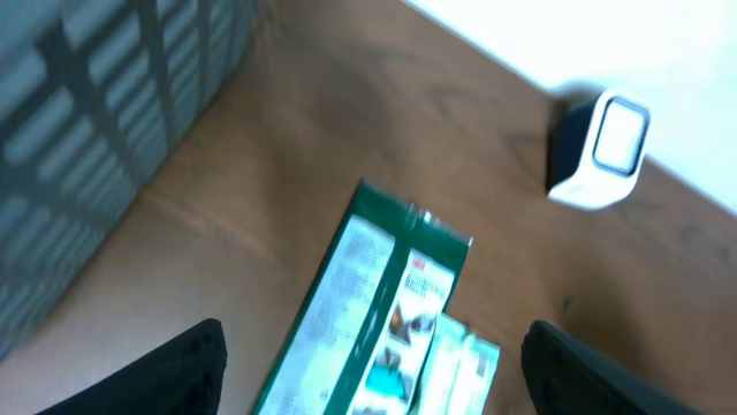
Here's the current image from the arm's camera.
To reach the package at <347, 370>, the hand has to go left.
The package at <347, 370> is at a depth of 33.0 centimeters.
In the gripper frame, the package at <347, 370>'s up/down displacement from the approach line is 20.2 centimeters down.
